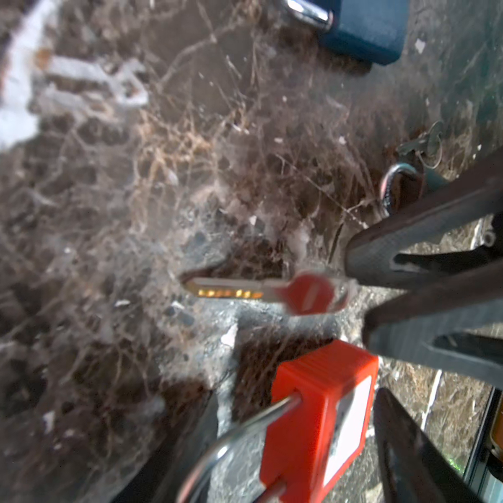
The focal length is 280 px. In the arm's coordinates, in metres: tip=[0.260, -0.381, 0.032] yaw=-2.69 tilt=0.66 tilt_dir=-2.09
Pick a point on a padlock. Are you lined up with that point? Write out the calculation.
Padlock: pixel (361, 28)
Where the gripper would land if lowered vertically: (290, 405)
Offset right in the image ≈ 0.031 m
Offset up in the image ≈ 0.118 m
Image right, in the arm's axes = (cos(yaw), sin(yaw)) = (cos(-2.69), sin(-2.69)) = (-0.900, -0.436)
Image up, in the arm's axes = (-sin(yaw), cos(yaw)) = (0.436, -0.900)
Move = offset right * image right + offset up * image up = 0.031 * (-0.900, -0.436) + 0.118 * (0.436, -0.900) = (0.024, -0.120) m
Goal = tip + move = (0.260, -0.381) + (0.024, -0.120) = (0.284, -0.501) m
Length of the move = sqrt(0.024^2 + (-0.120)^2) = 0.122 m
Lined up (within 0.02 m)? 0.122 >= 0.02, so no
